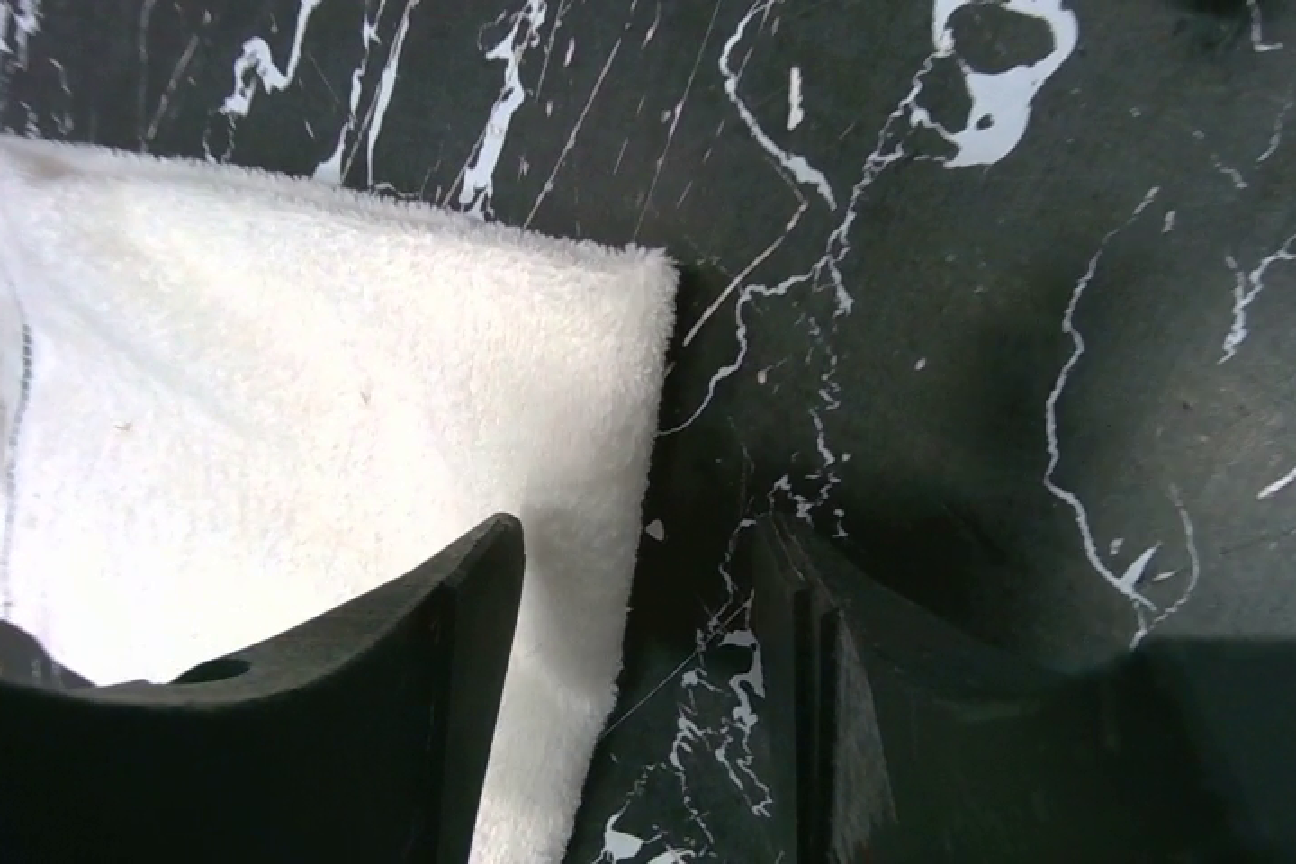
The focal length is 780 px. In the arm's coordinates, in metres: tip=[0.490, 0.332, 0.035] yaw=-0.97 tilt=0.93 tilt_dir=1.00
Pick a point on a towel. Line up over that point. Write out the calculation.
Towel: pixel (261, 369)
Going straight down, the gripper lands at: (672, 519)
Offset right in the image ≈ -0.102 m
Offset up in the image ≈ 0.033 m
Image right, in the arm's axes = (cos(yaw), sin(yaw)) = (cos(-0.97), sin(-0.97)) = (0.565, -0.825)
Image up, in the arm's axes = (-sin(yaw), cos(yaw)) = (0.825, 0.565)
Move = offset right × image right + offset up × image up = -0.102 × (0.565, -0.825) + 0.033 × (0.825, 0.565) = (-0.030, 0.103) m
New position = tip + move = (0.490, 0.332) + (-0.030, 0.103) = (0.460, 0.435) m
Length of the move = √((-0.030)² + 0.103²) = 0.107 m
Lined up already (within 0.02 m)? 0.107 ≥ 0.02, so no
